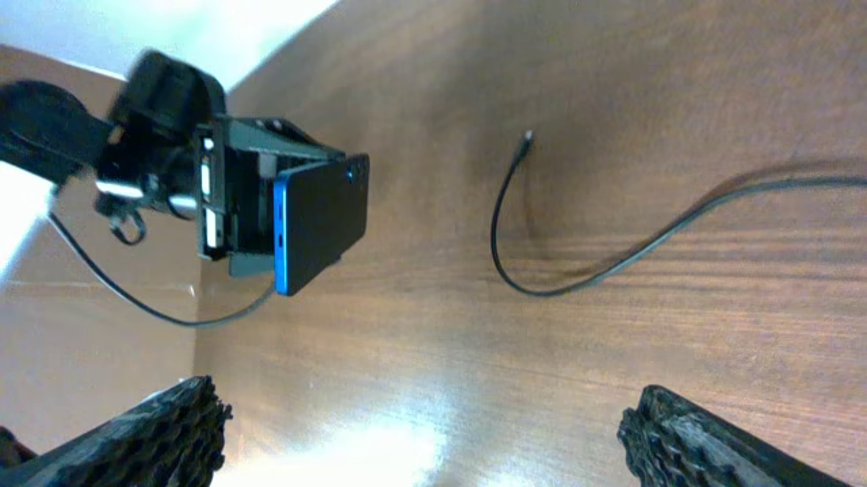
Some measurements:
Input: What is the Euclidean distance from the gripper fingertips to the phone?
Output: 8.7in
